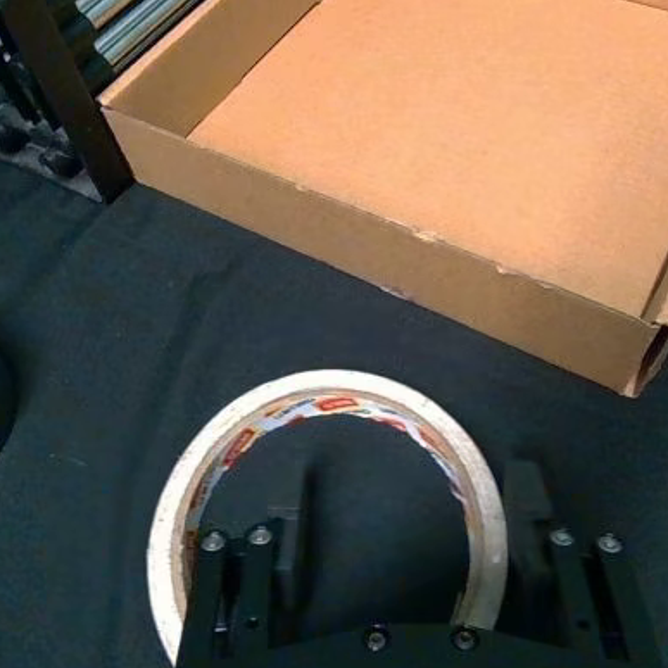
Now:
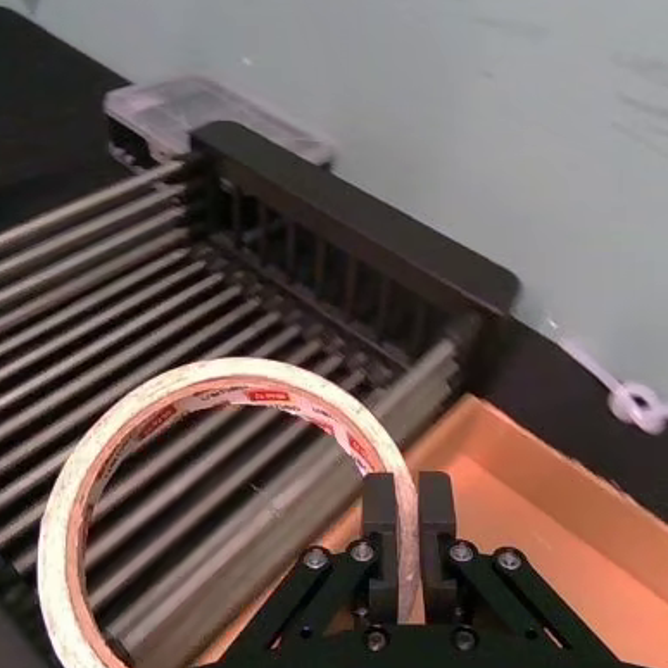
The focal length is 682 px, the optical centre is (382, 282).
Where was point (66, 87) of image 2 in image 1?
out of view
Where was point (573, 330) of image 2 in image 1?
out of view
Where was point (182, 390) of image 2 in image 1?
moved
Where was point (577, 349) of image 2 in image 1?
out of view
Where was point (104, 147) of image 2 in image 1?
out of view
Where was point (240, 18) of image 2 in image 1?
out of view
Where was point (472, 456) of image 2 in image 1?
out of view
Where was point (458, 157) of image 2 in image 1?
out of view
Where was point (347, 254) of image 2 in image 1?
out of view
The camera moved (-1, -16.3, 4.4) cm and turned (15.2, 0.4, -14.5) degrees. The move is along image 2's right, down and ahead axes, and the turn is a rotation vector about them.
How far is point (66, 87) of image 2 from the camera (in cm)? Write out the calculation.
Match in image 1: out of view, so can't triangulate
Depth by eye ≈ 61.2 cm
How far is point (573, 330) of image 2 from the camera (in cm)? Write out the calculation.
Match in image 1: out of view, so can't triangulate
Depth by eye ≈ 40.7 cm
